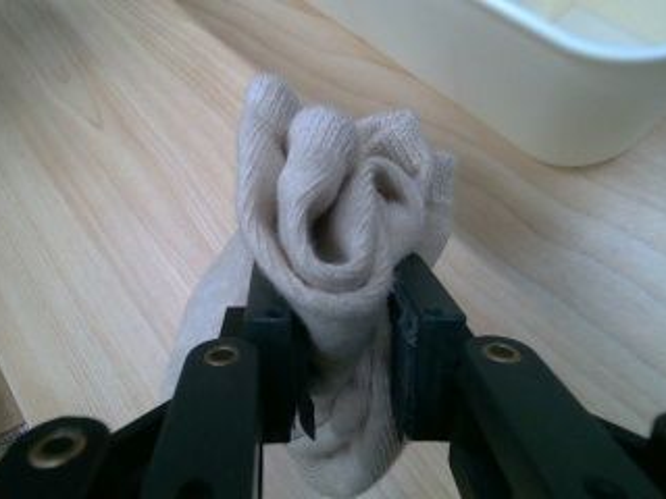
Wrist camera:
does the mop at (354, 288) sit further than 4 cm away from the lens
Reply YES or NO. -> mop not visible
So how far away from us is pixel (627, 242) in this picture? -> around 16.5 cm
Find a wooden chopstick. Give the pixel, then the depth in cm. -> no wooden chopstick visible
